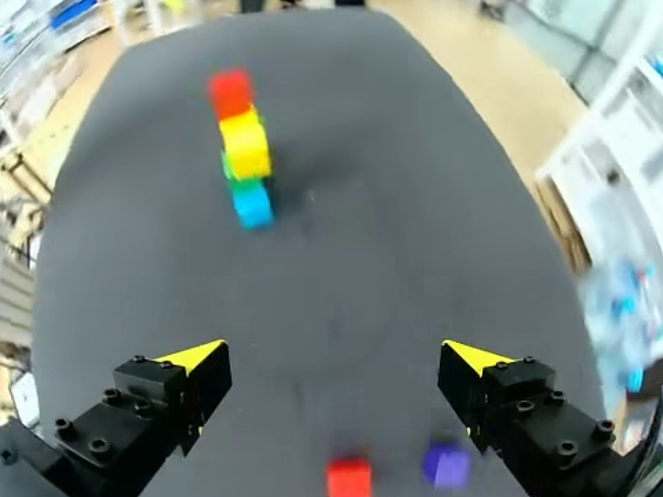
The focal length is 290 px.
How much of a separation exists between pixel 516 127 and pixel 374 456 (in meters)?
1.898

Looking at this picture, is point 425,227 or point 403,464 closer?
point 403,464

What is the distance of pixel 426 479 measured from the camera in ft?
0.610

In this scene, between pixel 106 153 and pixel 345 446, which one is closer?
pixel 345 446

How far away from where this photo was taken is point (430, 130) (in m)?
0.352

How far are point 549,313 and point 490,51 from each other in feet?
8.845

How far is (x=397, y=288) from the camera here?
260 millimetres

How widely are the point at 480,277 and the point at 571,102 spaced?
2829 millimetres

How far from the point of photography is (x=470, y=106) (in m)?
0.384

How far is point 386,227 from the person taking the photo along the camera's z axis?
28.6 centimetres

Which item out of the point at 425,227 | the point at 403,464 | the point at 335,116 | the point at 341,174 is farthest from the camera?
the point at 335,116

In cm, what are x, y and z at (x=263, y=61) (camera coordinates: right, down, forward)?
(-11.8, -31.5, 40.9)

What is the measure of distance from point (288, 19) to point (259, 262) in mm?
564

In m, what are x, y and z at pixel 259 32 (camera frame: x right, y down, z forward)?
(-0.152, -0.439, 0.461)

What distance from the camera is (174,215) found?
11.09 inches

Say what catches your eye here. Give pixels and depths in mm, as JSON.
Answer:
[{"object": "loose red cube", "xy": [348, 482], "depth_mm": 163}, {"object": "purple cube", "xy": [445, 464], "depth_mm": 169}]

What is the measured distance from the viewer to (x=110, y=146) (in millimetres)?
324

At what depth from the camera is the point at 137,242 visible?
266 millimetres
